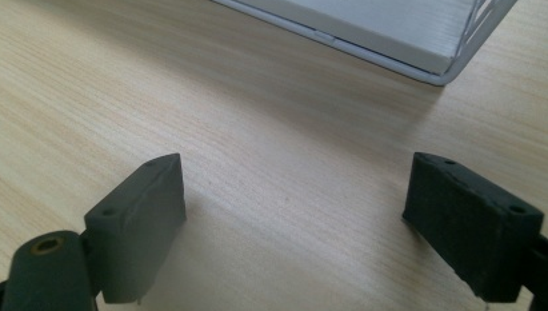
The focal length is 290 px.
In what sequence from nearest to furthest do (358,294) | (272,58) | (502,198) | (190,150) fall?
(502,198) < (358,294) < (190,150) < (272,58)

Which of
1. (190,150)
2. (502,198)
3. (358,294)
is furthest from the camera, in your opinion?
(190,150)

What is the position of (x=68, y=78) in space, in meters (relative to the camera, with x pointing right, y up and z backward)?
(-0.098, 0.037, -0.136)

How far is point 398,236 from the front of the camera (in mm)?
102

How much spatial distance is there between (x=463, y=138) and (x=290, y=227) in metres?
0.082

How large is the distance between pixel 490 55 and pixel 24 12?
248 millimetres

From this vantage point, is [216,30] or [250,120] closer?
[250,120]

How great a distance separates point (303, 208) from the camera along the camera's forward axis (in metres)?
0.106

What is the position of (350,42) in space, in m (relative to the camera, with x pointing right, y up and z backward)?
(0.035, 0.053, -0.135)

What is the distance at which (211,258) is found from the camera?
98 millimetres

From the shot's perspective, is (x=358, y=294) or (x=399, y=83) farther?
(x=399, y=83)

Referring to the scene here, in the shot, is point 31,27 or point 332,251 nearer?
point 332,251

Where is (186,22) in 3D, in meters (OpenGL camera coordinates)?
(-0.047, 0.072, -0.154)

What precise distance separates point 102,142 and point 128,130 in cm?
1.1

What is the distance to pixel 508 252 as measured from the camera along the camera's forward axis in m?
0.061

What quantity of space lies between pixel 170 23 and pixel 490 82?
0.162 m

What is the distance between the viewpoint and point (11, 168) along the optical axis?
0.113 metres

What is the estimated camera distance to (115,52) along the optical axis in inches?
5.66

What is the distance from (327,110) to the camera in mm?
127

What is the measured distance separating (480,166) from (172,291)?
12.3 cm

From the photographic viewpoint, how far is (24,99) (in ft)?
0.425

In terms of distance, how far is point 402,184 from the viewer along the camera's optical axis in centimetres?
11.1

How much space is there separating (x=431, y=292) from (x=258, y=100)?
0.096 metres
